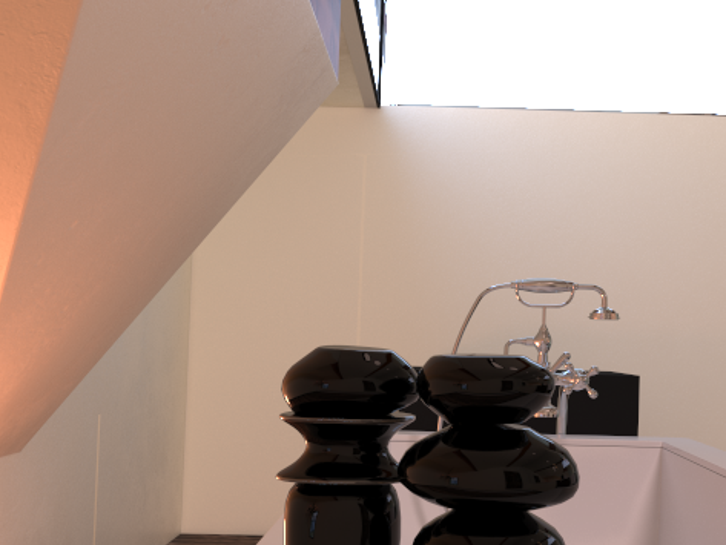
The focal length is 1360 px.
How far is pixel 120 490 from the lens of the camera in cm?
482

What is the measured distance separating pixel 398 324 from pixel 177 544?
1.33 m

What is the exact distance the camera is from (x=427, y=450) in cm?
113

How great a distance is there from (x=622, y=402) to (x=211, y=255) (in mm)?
2093

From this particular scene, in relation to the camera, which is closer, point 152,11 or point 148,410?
point 152,11

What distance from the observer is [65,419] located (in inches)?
160

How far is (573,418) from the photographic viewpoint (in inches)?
192

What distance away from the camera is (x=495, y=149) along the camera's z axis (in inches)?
239

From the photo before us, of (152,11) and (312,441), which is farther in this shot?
(152,11)

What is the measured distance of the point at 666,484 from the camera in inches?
117

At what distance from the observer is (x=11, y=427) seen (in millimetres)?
3331

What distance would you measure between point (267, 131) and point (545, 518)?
1141 mm

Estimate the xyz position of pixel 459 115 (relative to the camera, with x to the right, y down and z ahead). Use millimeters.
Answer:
(434, -698, 6082)

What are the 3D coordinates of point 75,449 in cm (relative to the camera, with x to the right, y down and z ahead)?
(-87, 54, 421)

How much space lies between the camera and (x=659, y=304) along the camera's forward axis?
5975 mm

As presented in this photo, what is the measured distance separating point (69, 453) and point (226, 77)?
1832 mm

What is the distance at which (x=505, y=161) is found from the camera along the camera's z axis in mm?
6056

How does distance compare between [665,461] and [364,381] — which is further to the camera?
[665,461]

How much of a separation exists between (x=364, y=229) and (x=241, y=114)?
309 centimetres

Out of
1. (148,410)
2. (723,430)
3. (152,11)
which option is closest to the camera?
(152,11)

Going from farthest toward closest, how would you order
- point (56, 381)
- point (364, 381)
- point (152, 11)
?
1. point (56, 381)
2. point (152, 11)
3. point (364, 381)

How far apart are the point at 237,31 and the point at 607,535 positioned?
1390mm

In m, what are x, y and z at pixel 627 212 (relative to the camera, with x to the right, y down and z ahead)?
(1.18, -0.27, 6.01)
